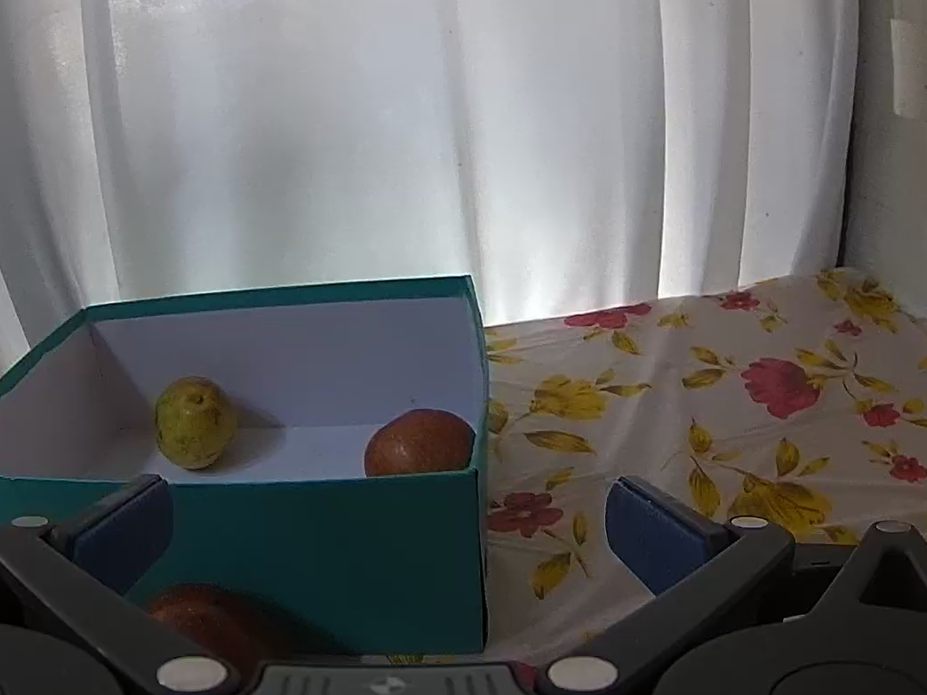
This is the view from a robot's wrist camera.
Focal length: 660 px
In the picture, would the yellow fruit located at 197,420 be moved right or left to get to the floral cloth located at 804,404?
Right.
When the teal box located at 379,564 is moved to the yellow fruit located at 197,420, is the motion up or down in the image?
Up.
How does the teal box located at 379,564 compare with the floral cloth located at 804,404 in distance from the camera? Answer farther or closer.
Closer.
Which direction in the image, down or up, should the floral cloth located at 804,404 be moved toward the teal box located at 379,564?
Down.
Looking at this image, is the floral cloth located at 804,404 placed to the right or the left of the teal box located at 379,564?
Right.
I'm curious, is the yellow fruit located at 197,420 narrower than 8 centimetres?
Yes.
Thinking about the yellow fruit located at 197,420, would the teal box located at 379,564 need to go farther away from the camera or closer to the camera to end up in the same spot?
Farther.
